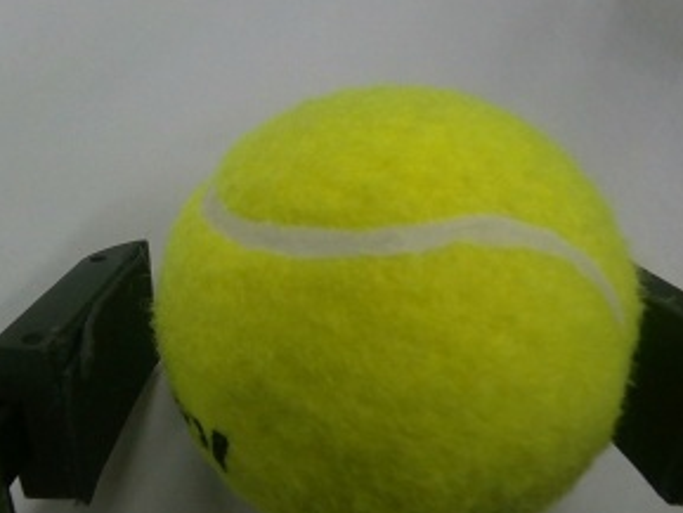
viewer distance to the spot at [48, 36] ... 12.7 centimeters
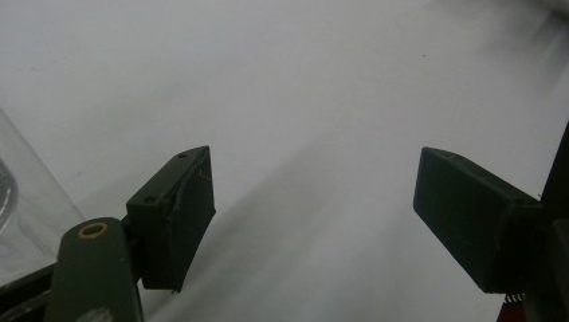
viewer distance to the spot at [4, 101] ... 13.7 centimeters
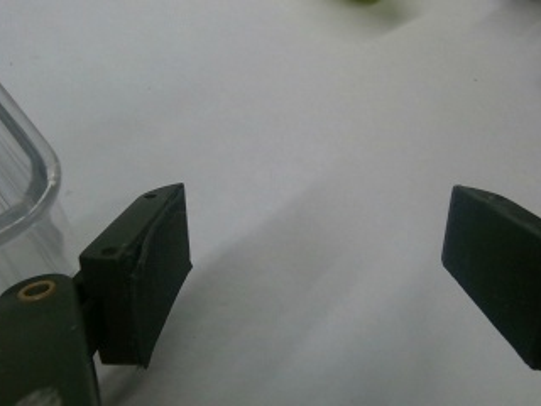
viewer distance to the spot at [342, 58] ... 20.1 centimeters
